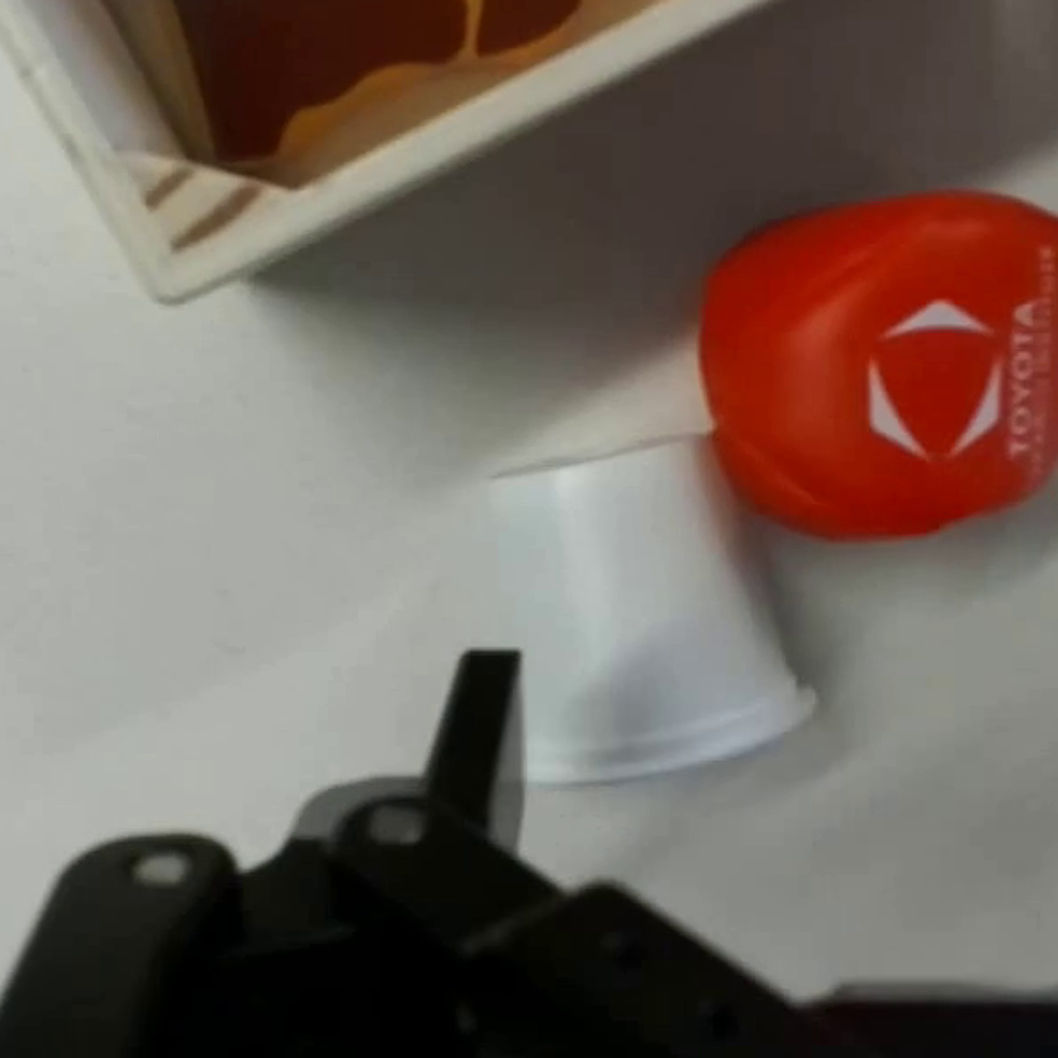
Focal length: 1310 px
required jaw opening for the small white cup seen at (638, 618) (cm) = 4
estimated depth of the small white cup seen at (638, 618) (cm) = 21
